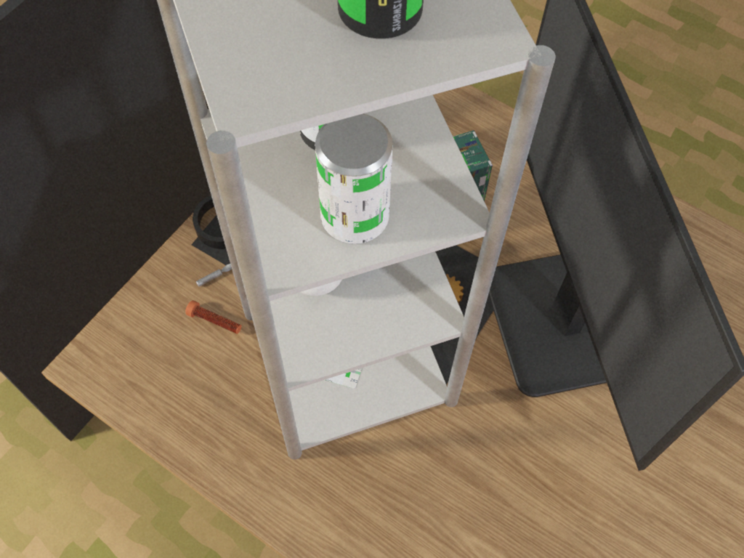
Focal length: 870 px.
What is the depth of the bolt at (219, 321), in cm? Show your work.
Real span ≈ 8.9 cm
Edge pixels: (187, 305), (239, 331)
Span in pixels = sqrt((239 - 187)^2 + (331 - 305)^2) = 58 px
Distance = focal length * real span / span in pixels = 870 * 8.9 / 58 = 133.5 cm
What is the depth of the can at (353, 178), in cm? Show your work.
Real span ≈ 6.2 cm
Edge pixels: (318, 181), (390, 176)
Span in pixels = sqrt((390 - 318)^2 + (181 - 176)^2) = 72 px
Distance = focal length * real span / span in pixels = 870 * 6.2 / 72 = 74.9 cm
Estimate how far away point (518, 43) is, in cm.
63.6
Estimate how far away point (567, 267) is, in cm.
121.4
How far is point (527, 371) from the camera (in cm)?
129.1
